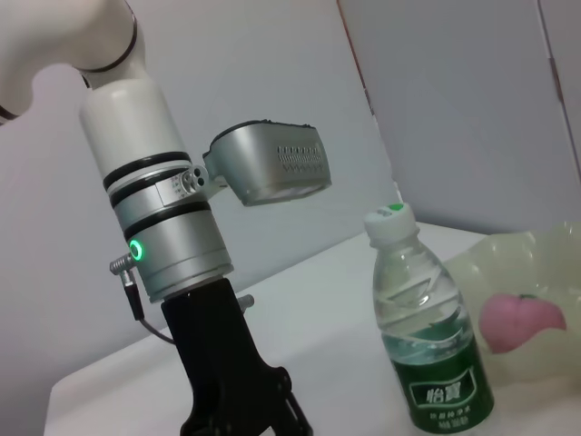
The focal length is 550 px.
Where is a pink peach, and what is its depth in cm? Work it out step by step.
Location: (519, 320)
Endpoints: (481, 331), (552, 303)
Size in the image = sqrt((552 - 481)**2 + (331 - 303)**2) = 76 px
True size ~ 6.0 cm
Distance = focal length * true size / size in the image = 550 * 6.0 / 76 = 43.4 cm
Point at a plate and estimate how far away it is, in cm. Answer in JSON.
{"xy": [545, 264], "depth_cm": 54.2}
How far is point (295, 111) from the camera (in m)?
0.881
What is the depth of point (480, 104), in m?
0.663
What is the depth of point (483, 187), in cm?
72.6
